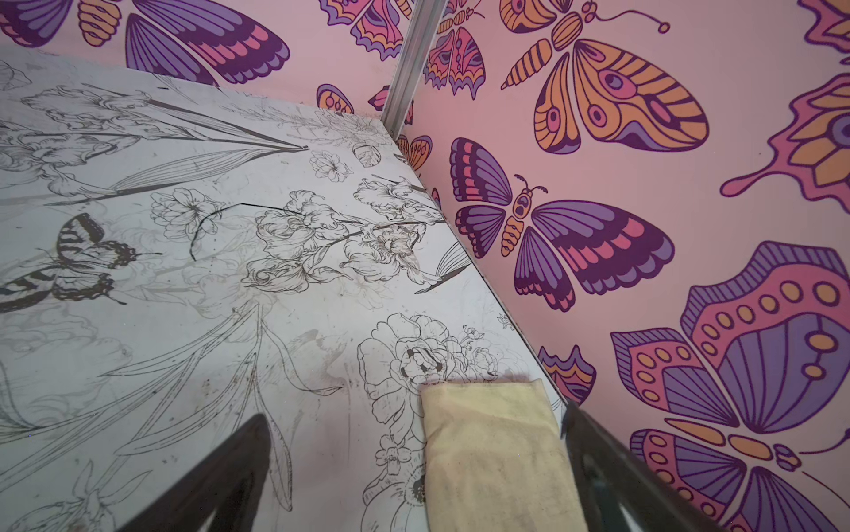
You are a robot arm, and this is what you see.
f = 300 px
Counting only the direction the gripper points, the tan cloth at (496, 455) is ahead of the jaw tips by 8.3 cm.
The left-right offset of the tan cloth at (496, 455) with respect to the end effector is 6.0 cm right.
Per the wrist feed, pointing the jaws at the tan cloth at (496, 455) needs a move down.
